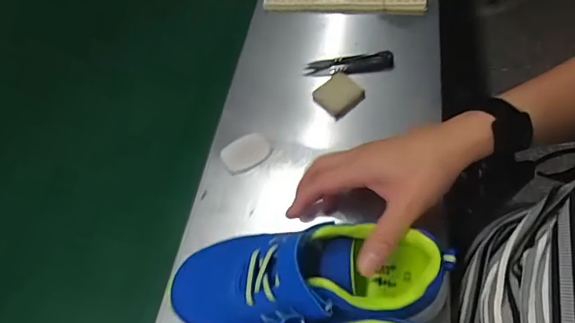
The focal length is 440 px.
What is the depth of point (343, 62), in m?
0.51
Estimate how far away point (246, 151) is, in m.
0.45
